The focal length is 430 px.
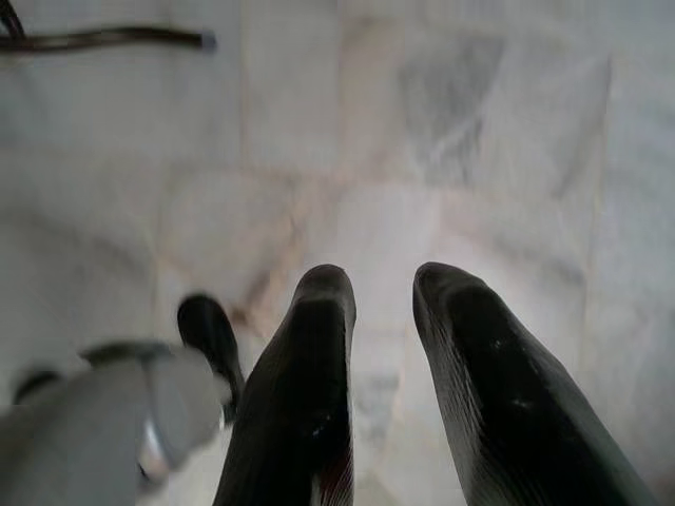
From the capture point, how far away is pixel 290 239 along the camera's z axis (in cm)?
64.6

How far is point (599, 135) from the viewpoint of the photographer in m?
0.70

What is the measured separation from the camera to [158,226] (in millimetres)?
631

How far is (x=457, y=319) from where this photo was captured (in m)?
0.07

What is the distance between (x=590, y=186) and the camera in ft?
2.27

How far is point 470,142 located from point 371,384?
0.42 meters

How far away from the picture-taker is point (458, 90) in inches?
26.64

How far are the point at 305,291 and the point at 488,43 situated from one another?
74.6cm

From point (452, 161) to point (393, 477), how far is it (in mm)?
510

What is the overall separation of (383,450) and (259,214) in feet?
1.37

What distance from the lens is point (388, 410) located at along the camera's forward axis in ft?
2.17

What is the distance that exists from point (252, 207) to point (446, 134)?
0.33 m

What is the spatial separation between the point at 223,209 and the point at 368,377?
1.129 ft

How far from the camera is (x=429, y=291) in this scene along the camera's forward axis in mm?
85

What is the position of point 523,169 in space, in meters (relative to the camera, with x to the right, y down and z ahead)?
(0.305, -0.135, 0.682)

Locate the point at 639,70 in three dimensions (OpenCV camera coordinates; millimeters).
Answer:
(538, -323, 738)

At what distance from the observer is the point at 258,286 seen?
64.2 cm

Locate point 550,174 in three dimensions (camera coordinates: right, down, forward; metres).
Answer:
(0.350, -0.127, 0.686)
